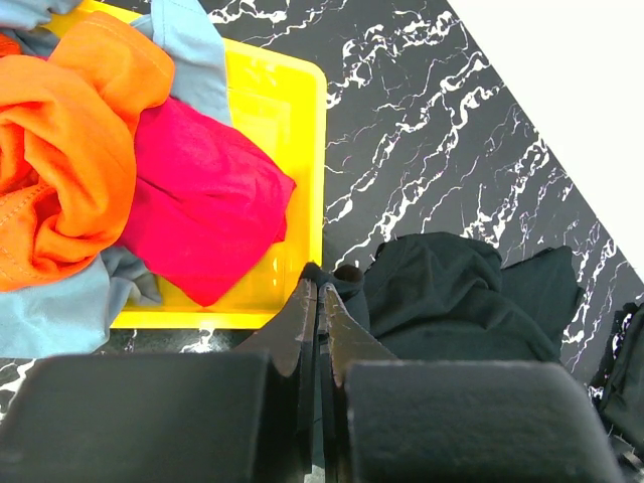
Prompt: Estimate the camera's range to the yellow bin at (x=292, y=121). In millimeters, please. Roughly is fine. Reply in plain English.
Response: About 410 millimeters.

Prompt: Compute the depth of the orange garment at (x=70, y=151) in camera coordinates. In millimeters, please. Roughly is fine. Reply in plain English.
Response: I'd say 197 millimeters.

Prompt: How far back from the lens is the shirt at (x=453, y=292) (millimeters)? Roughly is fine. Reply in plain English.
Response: Its depth is about 464 millimeters.

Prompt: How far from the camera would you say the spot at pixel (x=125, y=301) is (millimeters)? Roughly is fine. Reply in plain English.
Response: It's 284 millimeters away.

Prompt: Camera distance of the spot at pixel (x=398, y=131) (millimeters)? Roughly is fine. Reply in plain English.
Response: Roughly 482 millimeters from the viewpoint.

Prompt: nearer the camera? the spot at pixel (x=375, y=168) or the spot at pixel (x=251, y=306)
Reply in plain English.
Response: Should be the spot at pixel (x=251, y=306).

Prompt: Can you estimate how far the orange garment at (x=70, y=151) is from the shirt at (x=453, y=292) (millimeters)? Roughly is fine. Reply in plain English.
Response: I'd say 402 millimeters.

